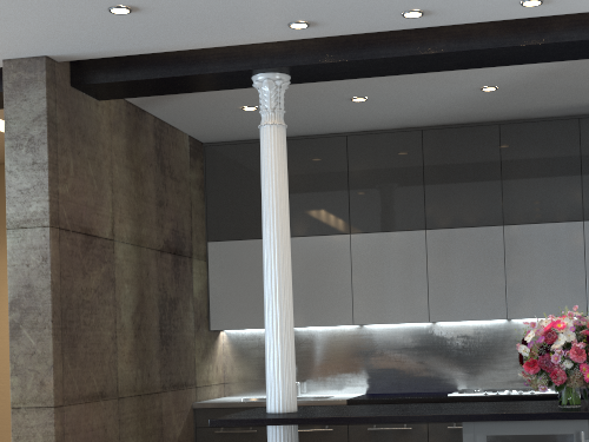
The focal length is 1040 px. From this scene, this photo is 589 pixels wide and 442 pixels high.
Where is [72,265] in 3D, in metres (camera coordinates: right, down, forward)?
(-1.29, 0.27, 6.16)

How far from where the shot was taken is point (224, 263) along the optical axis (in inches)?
334

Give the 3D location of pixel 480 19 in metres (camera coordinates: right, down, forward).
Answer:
(0.98, -1.05, 5.56)

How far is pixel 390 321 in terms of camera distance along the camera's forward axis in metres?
8.11

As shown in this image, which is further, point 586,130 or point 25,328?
point 586,130

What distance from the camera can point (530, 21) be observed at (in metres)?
5.70

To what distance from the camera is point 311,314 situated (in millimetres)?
8263

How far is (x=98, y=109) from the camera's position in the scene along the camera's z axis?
6.68m

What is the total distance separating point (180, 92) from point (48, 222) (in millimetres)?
1204

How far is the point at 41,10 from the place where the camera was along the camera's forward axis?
5.27m

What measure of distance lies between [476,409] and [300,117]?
2.98 m

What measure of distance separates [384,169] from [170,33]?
2959 mm

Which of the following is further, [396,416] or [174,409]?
[174,409]

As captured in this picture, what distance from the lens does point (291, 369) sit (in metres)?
5.97

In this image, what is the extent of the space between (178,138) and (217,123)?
36 cm

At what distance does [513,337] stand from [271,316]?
2.93 meters

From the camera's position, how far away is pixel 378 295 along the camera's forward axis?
8.15 m

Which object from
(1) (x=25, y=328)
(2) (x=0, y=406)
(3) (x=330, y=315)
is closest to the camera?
(1) (x=25, y=328)

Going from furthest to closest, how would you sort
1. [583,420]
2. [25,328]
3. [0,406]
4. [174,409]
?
[0,406], [174,409], [25,328], [583,420]

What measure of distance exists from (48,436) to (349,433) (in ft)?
8.54

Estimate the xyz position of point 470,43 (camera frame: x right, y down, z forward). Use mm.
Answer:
(964, -967, 5767)

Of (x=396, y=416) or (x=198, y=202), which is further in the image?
(x=198, y=202)

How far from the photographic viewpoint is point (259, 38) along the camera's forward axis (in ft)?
19.1
